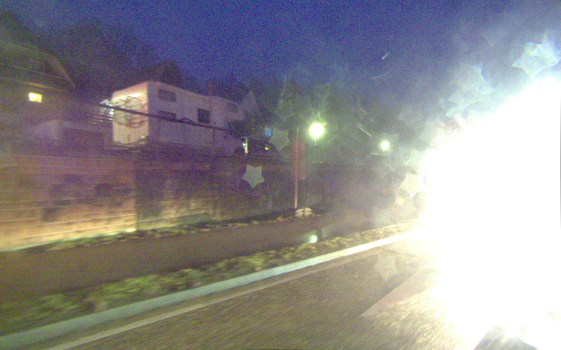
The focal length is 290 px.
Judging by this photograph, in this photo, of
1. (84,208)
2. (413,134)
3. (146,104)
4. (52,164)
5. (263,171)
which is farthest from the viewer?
(413,134)

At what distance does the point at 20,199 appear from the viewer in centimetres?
511

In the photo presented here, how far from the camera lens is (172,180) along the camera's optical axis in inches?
313

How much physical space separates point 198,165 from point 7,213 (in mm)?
4570

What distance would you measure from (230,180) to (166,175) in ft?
8.51

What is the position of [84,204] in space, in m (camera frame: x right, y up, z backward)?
(-3.99, -0.65, -6.01)

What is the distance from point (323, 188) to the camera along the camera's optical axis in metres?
17.0

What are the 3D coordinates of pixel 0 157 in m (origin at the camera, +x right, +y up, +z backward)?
(-4.66, 0.23, -4.89)

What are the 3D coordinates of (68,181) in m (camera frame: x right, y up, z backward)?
(-4.15, -0.18, -5.79)

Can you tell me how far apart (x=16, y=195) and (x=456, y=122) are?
2325 cm

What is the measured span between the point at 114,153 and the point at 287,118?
43.4 meters

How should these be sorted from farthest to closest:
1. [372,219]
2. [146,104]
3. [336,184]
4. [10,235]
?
[336,184] > [146,104] > [372,219] > [10,235]

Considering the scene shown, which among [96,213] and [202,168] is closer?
[96,213]

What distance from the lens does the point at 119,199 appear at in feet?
21.7

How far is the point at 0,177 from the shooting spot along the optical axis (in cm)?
490

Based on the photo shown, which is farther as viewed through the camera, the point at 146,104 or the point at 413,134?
the point at 413,134

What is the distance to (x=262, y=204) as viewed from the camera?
11.5 m

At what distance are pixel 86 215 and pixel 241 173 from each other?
17.5 ft

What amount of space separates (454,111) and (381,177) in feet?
34.8

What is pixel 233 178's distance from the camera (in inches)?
401

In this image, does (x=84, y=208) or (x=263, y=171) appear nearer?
(x=84, y=208)

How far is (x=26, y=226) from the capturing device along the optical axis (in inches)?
203

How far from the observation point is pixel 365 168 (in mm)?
25212
